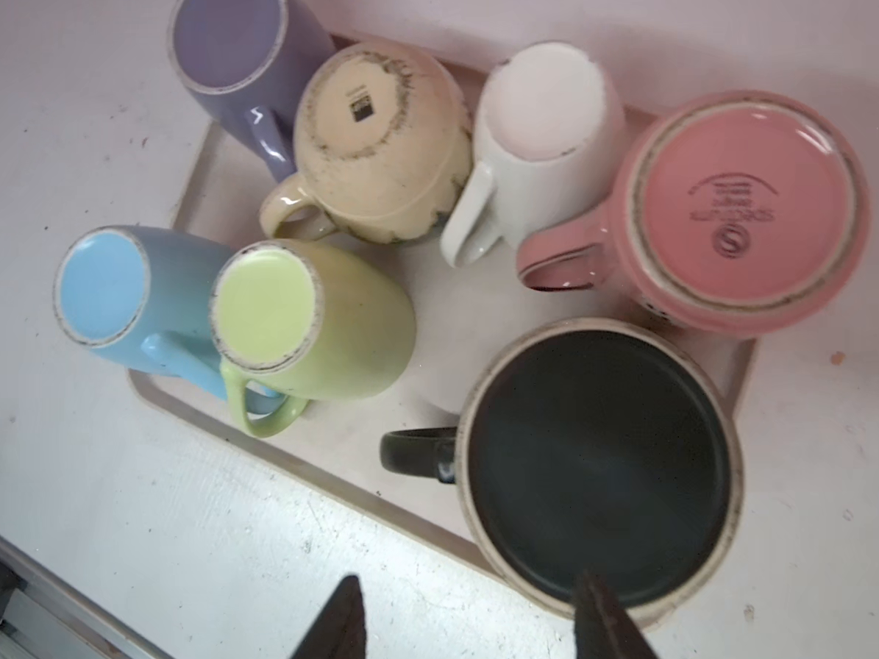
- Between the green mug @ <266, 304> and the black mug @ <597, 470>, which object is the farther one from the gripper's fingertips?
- the green mug
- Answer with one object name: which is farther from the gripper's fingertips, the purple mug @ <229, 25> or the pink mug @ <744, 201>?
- the purple mug
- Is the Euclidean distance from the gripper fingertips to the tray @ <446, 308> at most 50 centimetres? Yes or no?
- yes
